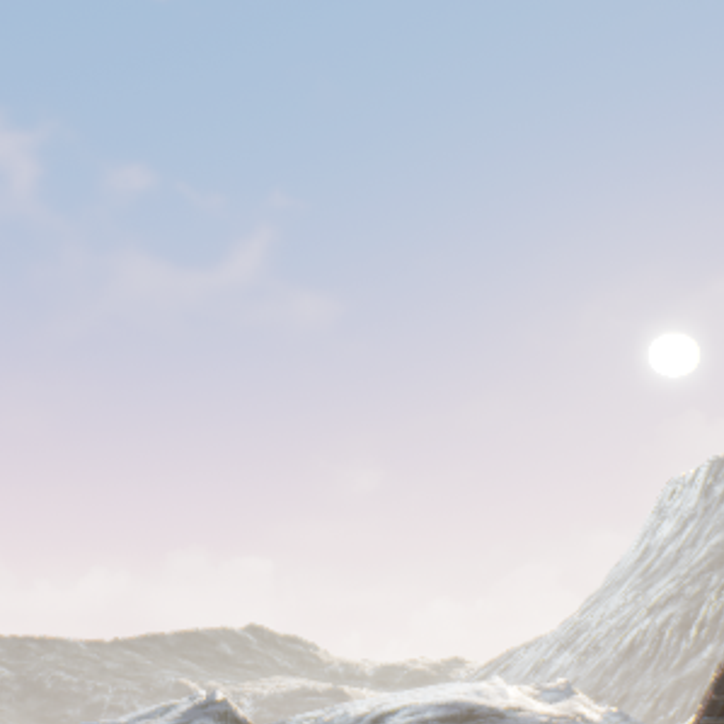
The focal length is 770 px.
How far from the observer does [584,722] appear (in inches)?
1156

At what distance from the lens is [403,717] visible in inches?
1165

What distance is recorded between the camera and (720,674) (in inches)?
531

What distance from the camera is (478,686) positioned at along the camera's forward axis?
32.9 metres

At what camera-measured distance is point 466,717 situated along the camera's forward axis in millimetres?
29190

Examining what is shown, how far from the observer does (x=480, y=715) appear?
29.4m
